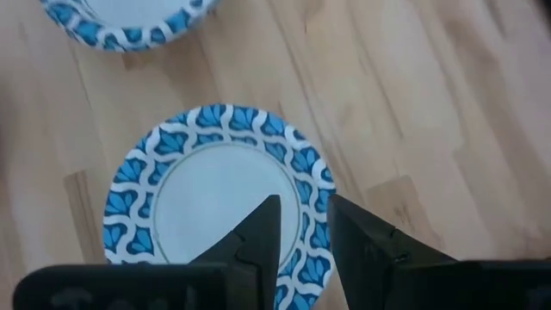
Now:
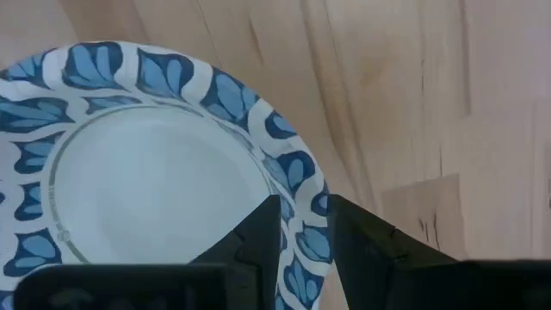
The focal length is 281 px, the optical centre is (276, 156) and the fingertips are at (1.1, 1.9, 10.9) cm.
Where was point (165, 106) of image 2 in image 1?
[235, 141]
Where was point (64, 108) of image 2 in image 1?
[184, 142]
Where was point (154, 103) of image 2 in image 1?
[229, 140]
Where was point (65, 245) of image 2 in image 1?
[156, 243]
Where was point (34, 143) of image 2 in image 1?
[161, 164]
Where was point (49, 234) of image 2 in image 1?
[149, 232]
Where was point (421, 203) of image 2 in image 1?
[393, 196]
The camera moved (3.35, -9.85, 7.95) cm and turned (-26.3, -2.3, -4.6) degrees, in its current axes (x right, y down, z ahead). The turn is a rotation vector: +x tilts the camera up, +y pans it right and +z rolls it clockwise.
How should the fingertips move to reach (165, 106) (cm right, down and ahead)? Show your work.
Match in image 1: (235, 141)
Lens distortion: small
With the camera's turn undone = (235, 141) rotated by (26.3, 2.3, 4.6) degrees = (249, -5)
Shift in y = -5 − 106 = -111 px
Pixels from centre = -5 − 156 = -161 px
Depth = (focal length × move down − pixels from centre × move ahead) ÷ shift = (281 × (-9.85) − (-161) × 7.95) ÷ (-111) = (-2767.85 − (-1279.95)) ÷ (-111) = -1487.9 ÷ (-111) = 13.4 cm
Right of the camera = (x − centre x) × depth ÷ focal length = (165 − 276) × 13.4 ÷ 281 = -5.3 cm
Down from the camera = (y − centre y) × depth ÷ focal length = (106 − 156) × 13.4 ÷ 281 = -2.4 cm
Offset = (right, down, depth) − fingertips = (-5.3, -2.4, 13.4) − (1.1, 1.9, 10.9) = (-6.4, -4.3, 2.5) cm
Would the fingertips close on that exact spot? no
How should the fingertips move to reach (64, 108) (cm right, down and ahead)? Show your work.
Match in image 1: (184, 142)
Lens distortion: small
With the camera's turn undone = (184, 142) rotated by (26.3, 2.3, 4.6) degrees = (191, -8)
Shift in x = 191 − 64 = 127 px
Pixels from centre = 191 − 276 = -85 px
Depth = (focal length × move right − pixels from centre × move ahead) ÷ shift = (281 × 3.35 − (-85) × 7.95) ÷ 127 = (941.35 − (-675.75)) ÷ 127 = 1617.1 ÷ 127 = 12.7 cm
Right of the camera = (x − centre x) × depth ÷ focal length = (64 − 276) × 12.7 ÷ 281 = -9.6 cm
Down from the camera = (y − centre y) × depth ÷ focal length = (108 − 156) × 12.7 ÷ 281 = -2.2 cm
Offset = (right, down, depth) − fingertips = (-9.6, -2.2, 12.7) − (1.1, 1.9, 10.9) = (-10.7, -4.1, 1.8) cm
Would the fingertips close on that exact spot? no
